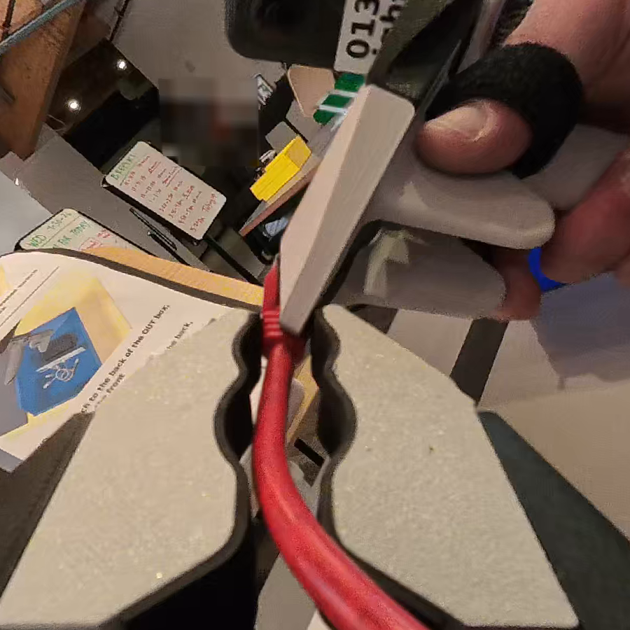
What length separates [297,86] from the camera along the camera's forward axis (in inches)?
103.94

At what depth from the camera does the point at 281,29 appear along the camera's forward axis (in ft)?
0.764

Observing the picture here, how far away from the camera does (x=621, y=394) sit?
36.6cm

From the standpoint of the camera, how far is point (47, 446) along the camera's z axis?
0.273 ft

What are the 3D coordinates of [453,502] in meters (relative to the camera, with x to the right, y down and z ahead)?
(0.019, 0.026, 0.076)

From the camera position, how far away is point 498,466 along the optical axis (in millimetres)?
83

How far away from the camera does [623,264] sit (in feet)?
0.598

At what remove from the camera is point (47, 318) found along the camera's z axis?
1.235ft

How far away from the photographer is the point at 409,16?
151 millimetres

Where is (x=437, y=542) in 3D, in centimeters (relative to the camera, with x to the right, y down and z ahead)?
(1.5, 2.9, 7.1)

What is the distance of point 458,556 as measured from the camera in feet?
0.226

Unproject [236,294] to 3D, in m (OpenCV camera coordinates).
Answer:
(-0.054, -0.011, 0.377)
